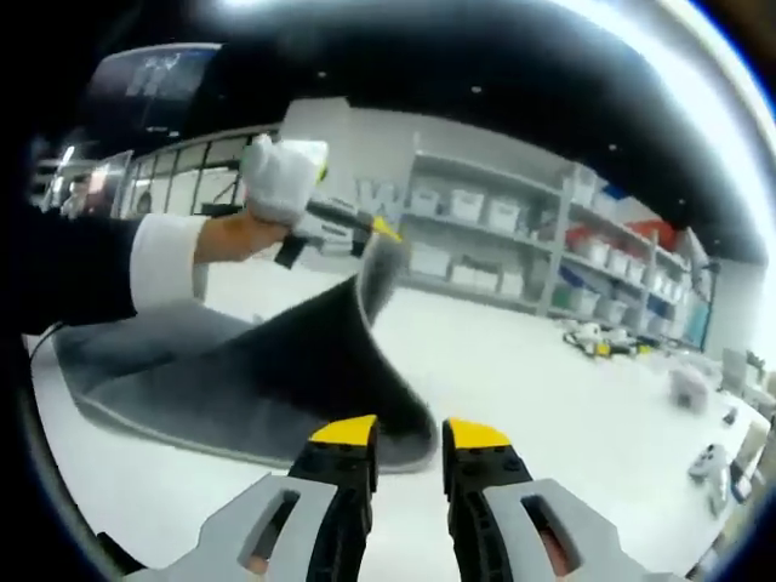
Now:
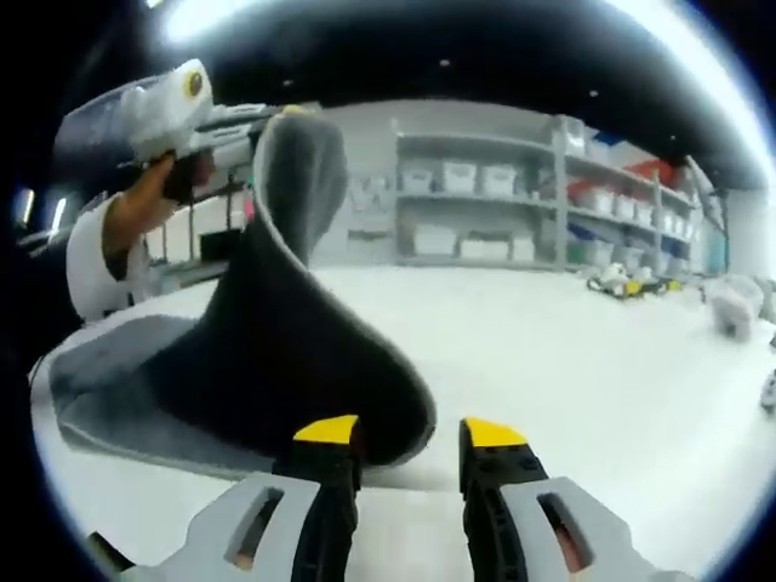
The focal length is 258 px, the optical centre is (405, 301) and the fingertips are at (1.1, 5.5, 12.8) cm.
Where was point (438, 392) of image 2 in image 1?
[433, 410]
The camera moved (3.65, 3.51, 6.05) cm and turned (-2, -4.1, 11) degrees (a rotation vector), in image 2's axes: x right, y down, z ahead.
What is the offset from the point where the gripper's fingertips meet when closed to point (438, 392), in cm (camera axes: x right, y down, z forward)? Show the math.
Same point in image 1: (433, 410)
Lens distortion: too large to triangulate
Depth ≈ 20.4 cm
Right of the camera ≈ 2.8 cm
Down from the camera ≈ 7.5 cm
Offset = (right, down, depth) - fingertips = (2.8, 7.5, 20.4) - (1.1, 5.5, 12.8) = (1.7, 2.0, 7.6) cm
Would closing now pinch that exact spot? no
